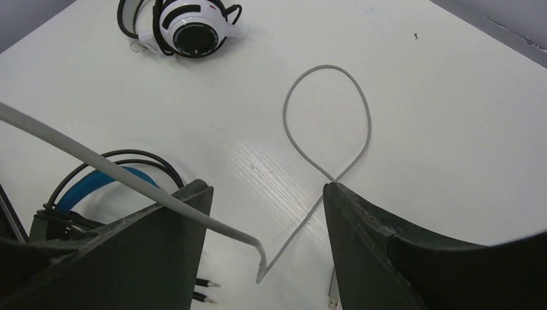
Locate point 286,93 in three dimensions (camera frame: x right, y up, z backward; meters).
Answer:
(0.023, 0.091, -0.423)

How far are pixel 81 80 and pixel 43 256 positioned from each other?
1.781 feet

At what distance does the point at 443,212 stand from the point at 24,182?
23.72 inches

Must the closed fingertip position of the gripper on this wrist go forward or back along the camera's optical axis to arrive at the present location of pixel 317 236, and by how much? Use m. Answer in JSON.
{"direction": "forward", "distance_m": 0.203}

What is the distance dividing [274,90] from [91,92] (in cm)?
31.1

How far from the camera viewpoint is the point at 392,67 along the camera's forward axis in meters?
0.42

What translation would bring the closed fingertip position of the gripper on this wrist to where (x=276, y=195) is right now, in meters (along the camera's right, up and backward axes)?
(0.009, -0.038, -0.225)

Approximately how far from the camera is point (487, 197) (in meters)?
0.34

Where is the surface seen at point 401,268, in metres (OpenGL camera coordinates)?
(0.031, -0.027, -0.066)

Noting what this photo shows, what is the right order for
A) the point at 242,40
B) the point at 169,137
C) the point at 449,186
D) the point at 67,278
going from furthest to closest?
the point at 242,40 > the point at 169,137 > the point at 449,186 > the point at 67,278

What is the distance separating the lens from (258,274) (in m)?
0.34

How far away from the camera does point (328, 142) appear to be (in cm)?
39.1

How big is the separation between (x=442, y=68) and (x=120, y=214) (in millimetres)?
511

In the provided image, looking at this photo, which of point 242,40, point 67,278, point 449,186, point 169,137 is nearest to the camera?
point 67,278

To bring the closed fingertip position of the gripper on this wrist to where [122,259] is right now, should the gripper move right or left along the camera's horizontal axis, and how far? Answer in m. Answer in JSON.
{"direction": "left", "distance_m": 0.033}

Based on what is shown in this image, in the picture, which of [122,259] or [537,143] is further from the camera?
[537,143]

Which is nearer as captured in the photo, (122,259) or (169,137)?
(122,259)

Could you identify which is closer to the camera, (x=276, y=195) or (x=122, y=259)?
(x=122, y=259)

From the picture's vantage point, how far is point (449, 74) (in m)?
0.40

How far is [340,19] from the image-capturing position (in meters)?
0.46

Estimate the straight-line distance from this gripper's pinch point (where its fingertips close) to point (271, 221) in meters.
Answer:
0.23

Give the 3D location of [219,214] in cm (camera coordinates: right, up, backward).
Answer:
(-7.0, -8.1, -37.5)

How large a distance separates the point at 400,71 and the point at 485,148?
0.15 m

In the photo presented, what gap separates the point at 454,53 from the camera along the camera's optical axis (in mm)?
412

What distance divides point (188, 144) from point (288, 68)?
0.19m

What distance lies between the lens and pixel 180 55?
0.44 m

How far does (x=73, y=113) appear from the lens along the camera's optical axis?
0.46 m
